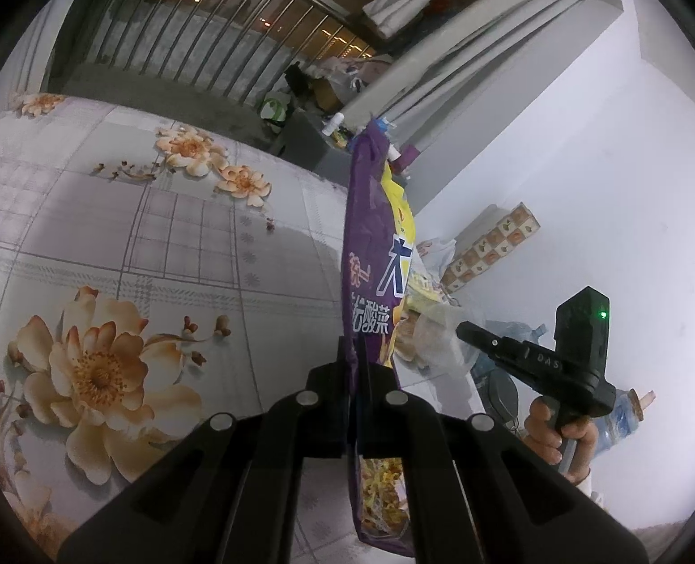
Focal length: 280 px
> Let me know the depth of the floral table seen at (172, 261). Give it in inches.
Roughly 7.1 in.
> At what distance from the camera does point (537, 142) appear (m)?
I'd estimate 1.150 m.
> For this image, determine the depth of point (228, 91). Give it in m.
1.603 m or so.
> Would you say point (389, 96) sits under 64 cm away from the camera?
no
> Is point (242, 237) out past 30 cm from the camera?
no
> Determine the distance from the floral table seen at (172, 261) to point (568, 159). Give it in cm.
I get 200.7 cm.
